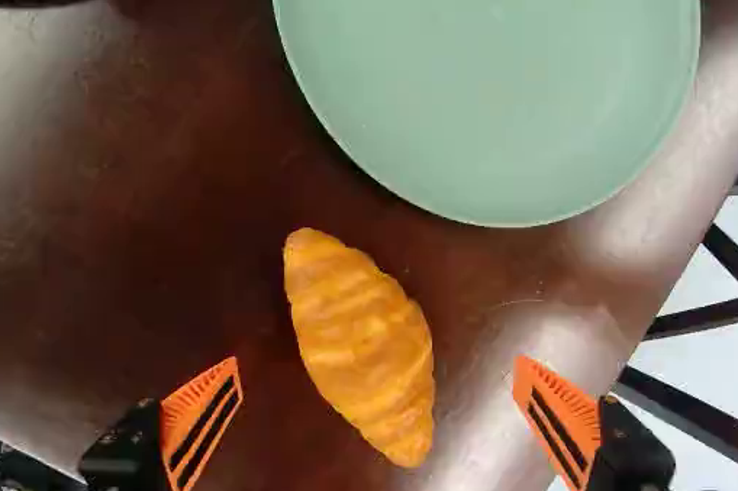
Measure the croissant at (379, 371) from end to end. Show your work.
Actual size ≈ 13.7 cm
Edges: (308, 229), (423, 458)
Apparent size = √((423 - 308)² + (458 - 229)²) = 256 px
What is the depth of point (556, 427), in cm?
13.9
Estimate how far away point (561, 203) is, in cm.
20.4
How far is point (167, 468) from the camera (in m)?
0.118
